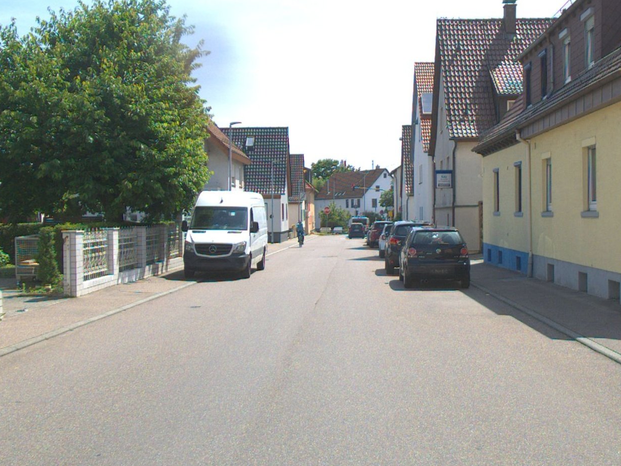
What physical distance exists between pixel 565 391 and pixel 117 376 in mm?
4603

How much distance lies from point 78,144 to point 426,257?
10690mm

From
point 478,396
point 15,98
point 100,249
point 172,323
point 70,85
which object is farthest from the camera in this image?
point 70,85

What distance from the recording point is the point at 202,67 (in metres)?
27.2

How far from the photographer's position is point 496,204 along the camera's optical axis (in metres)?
26.7

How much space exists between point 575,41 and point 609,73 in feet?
18.0

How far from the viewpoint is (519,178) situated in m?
23.1

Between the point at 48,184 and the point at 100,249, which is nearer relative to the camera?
the point at 100,249

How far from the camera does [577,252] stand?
16.9 metres

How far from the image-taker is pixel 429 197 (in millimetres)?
50514

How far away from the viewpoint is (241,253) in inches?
945

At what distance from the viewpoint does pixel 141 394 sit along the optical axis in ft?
25.3

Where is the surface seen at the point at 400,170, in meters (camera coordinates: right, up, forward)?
(8.25, 5.43, 73.62)

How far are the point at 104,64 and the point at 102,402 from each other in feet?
55.7

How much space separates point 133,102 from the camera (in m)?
23.1

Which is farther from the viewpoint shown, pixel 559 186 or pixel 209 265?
pixel 209 265

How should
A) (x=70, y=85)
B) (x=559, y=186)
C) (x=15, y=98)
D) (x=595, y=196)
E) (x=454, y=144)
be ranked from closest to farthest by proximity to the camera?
1. (x=595, y=196)
2. (x=559, y=186)
3. (x=15, y=98)
4. (x=70, y=85)
5. (x=454, y=144)

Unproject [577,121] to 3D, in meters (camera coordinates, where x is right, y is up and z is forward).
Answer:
(5.57, 2.21, 16.65)

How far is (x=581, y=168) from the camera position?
1645cm

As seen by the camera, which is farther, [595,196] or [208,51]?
[208,51]

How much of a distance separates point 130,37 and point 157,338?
1467 cm

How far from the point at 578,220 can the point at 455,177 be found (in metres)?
19.5

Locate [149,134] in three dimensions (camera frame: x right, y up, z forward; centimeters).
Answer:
(-453, 264, 2310)
